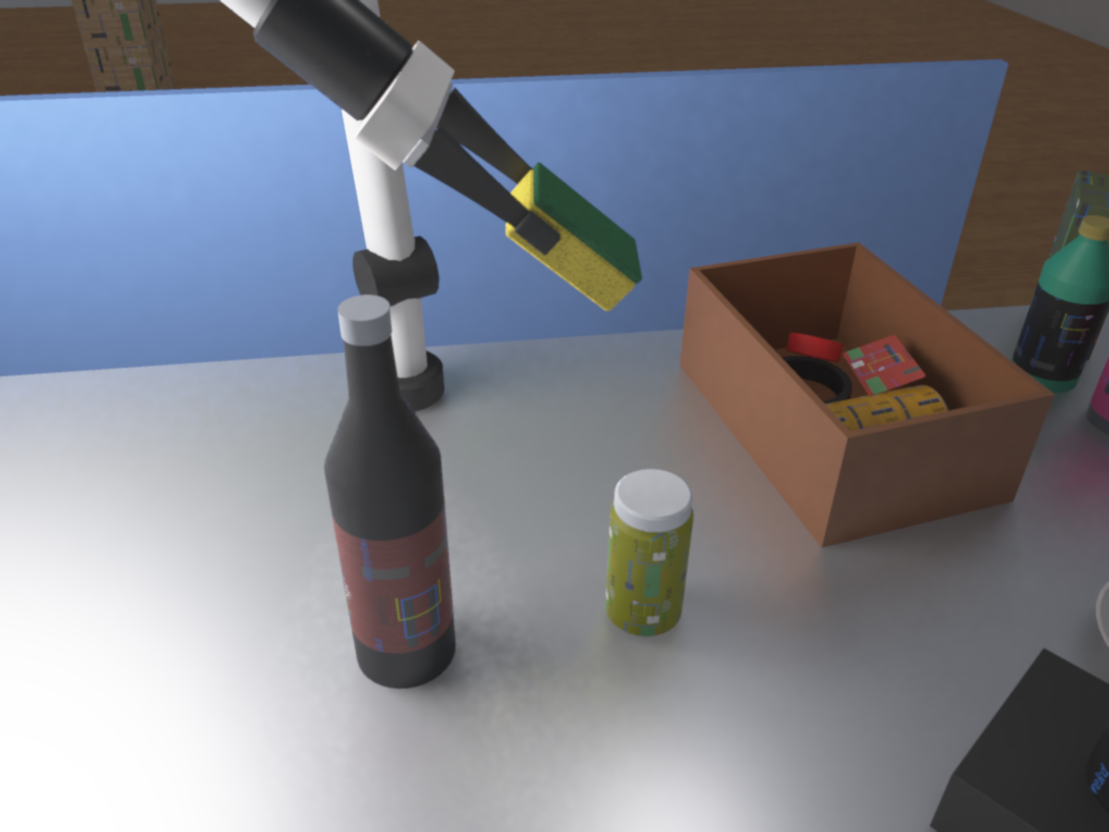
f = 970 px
- What is the distance between the bottle @ (1066, 309) and the sponge @ (582, 240), measured point to point (inches)? Round it.
= 24
- Check: the jar @ (648, 552) nearer than 67 inches to camera? Write 1 for yes and 0 for no.
= 1
- Work out how far the bottle @ (1066, 309) is from the camera's viewpoint. (in inches) Round it.
= 38
- which is deeper the sponge @ (582, 240) or the card @ (883, 365)
= card
- Give the range difference of point (329, 256) relative to point (1, 484). (in inches) Round it.
= 19
- What's the distance from my viewpoint to point (375, 676) (inches)? Round it.
= 28
- Which lies at the greater depth: point (712, 221) or point (855, 368)?
= point (712, 221)
